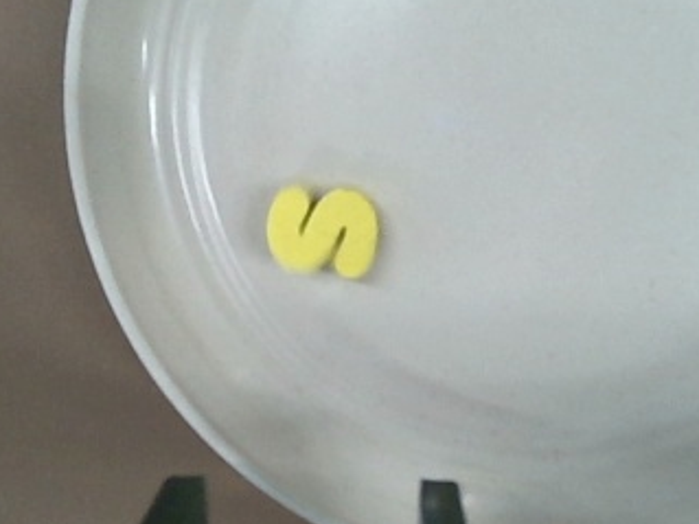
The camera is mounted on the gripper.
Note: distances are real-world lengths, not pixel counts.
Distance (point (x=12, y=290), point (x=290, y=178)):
8 centimeters.
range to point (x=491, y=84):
19 centimeters.
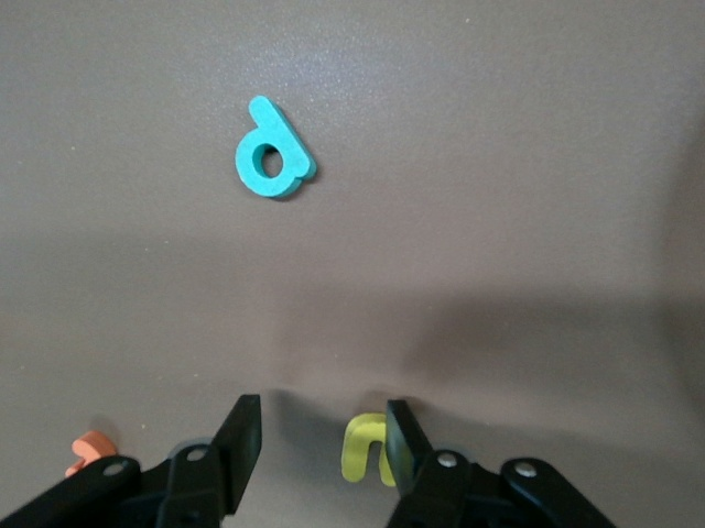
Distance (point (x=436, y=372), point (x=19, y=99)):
20 centimeters.
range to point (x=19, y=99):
17 centimeters.
